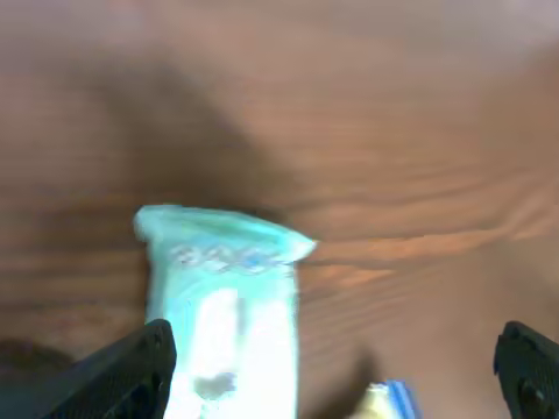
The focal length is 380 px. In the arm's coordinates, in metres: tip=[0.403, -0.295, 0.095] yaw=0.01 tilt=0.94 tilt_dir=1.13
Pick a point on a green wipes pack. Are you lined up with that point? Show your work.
Green wipes pack: at (225, 309)
Where the gripper would land, going straight down: (237, 346)
Error right in the picture ≈ -0.007 m
Error up in the picture ≈ 0.014 m
Picture right, in the arm's axes = (cos(yaw), sin(yaw)) = (cos(0.01), sin(0.01)) = (1.000, 0.010)
Picture up, in the arm's axes = (-sin(yaw), cos(yaw)) = (-0.010, 1.000)
Move = error right · picture right + error up · picture up = -0.007 · (1.000, 0.010) + 0.014 · (-0.010, 1.000) = (-0.007, 0.014) m
Target = tip + move = (0.403, -0.295) + (-0.007, 0.014) = (0.396, -0.281) m
Distance to move = √((-0.007)² + 0.014²) = 0.016 m
Lined up (within 0.02 m)? 0.016 < 0.02, so yes
